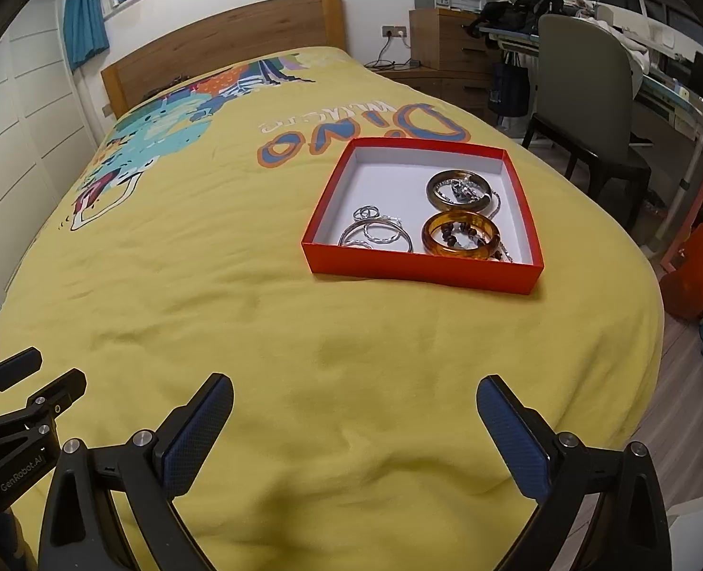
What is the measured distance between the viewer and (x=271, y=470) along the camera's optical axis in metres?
0.148

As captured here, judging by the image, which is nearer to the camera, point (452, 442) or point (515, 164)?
point (452, 442)

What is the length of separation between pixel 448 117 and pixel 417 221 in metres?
0.361

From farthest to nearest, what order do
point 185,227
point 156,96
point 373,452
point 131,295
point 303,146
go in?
point 156,96 > point 303,146 > point 185,227 > point 131,295 > point 373,452

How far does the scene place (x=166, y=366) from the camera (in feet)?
0.691

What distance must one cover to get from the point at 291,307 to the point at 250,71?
140.7cm

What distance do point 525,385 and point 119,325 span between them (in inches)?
15.26

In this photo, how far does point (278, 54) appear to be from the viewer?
1127mm

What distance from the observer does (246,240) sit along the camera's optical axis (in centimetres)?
30.0

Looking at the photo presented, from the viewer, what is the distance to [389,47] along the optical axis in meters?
1.479

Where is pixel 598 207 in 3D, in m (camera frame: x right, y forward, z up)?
(0.349, 0.295, 0.113)

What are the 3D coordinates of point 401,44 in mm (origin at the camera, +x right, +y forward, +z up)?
(331, 1467, 1638)

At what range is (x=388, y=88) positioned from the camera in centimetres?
69.9

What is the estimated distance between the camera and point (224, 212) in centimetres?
33.9

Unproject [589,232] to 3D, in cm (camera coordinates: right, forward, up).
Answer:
(28.5, 26.1, 6.6)

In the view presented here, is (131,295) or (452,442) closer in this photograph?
(452,442)

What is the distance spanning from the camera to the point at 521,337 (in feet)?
0.639

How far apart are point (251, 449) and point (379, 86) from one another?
0.912m

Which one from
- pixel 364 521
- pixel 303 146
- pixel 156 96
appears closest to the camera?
pixel 364 521

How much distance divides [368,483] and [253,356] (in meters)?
0.123

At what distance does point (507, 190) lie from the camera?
0.303 m

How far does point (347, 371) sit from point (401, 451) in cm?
6.5

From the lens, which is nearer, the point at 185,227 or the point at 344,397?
the point at 344,397
